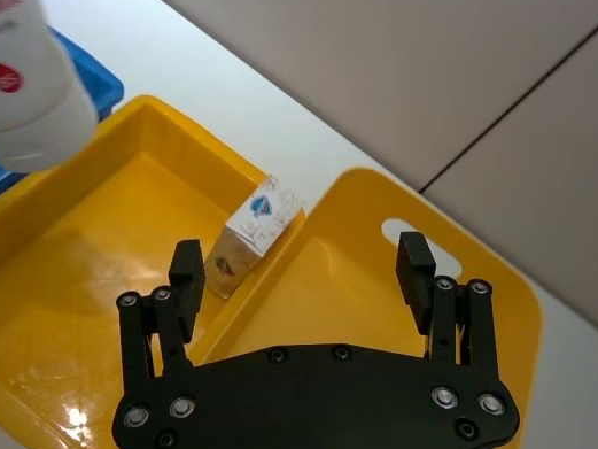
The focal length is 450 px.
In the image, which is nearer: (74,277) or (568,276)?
(74,277)

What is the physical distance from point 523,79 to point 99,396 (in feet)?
1.432

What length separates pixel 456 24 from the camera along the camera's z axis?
0.400 m

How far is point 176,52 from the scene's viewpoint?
502mm

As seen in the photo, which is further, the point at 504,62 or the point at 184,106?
the point at 184,106

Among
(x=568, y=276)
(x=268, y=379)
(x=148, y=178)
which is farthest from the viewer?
(x=568, y=276)

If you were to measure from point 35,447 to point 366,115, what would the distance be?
43.0 centimetres

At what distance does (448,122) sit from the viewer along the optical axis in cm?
47.0

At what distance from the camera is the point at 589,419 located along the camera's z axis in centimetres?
48.1

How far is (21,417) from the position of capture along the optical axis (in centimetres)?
24.8

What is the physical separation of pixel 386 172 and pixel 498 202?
127mm

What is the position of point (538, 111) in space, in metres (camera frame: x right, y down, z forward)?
(0.220, -0.103, 0.414)

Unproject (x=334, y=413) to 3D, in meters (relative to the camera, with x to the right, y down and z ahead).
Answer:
(0.008, 0.044, 0.107)

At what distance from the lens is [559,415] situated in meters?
0.470

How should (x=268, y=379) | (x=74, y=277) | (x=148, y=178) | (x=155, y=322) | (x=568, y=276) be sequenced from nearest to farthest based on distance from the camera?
(x=268, y=379)
(x=155, y=322)
(x=74, y=277)
(x=148, y=178)
(x=568, y=276)

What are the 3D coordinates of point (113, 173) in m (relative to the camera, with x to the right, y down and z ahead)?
(-0.168, -0.046, 0.400)

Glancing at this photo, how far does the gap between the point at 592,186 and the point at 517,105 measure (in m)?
0.108

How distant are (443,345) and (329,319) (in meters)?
0.288

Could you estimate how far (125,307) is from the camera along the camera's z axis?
149 millimetres

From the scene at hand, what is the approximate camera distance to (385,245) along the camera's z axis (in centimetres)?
42.3

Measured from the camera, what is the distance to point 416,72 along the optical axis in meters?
0.451

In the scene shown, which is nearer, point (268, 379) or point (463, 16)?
point (268, 379)

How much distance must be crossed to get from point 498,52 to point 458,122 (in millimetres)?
83
